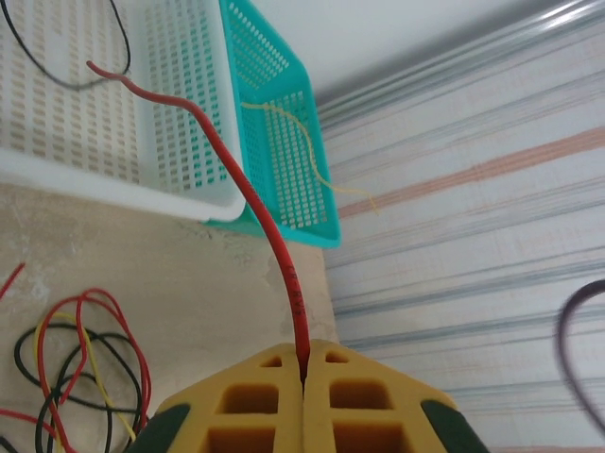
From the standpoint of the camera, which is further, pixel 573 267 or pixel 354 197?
pixel 354 197

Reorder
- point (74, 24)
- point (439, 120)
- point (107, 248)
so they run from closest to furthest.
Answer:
1. point (107, 248)
2. point (74, 24)
3. point (439, 120)

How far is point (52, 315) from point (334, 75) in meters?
0.79

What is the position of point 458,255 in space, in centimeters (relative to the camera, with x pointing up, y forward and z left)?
(-6.3, 74.2, -32.4)

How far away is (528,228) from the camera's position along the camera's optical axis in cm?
69.3

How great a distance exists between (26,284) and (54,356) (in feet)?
0.19

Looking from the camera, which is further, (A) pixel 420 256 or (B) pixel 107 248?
(A) pixel 420 256

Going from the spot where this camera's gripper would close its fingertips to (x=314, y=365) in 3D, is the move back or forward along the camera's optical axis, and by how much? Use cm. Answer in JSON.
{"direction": "back", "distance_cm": 1.7}

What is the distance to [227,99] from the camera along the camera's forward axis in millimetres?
399

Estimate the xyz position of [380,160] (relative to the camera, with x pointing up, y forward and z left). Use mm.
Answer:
(146, 847, -188)

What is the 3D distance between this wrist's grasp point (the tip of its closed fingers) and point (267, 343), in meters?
0.46

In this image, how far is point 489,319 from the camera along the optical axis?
70.0 centimetres

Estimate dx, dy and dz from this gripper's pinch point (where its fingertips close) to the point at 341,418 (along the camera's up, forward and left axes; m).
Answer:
(0.003, -0.035, -0.006)

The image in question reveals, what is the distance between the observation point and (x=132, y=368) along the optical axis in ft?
1.09

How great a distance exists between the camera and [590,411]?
0.61 meters

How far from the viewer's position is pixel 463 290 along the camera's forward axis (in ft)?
2.39

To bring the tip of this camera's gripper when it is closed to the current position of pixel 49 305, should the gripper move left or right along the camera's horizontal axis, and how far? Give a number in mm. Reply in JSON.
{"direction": "left", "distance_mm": 196}

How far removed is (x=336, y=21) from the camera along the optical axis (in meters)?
0.72

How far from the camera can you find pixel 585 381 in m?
0.62

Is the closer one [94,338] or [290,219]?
[94,338]

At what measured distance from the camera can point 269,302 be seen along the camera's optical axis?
56.3cm

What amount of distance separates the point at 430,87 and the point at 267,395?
871 mm

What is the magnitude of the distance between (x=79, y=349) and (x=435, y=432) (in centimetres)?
31.8

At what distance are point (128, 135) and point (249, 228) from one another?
0.18 meters

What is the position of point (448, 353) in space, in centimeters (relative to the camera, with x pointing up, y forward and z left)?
(-25.5, 72.2, -29.6)

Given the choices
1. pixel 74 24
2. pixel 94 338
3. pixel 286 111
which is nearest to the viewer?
pixel 94 338

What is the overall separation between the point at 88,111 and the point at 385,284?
639mm
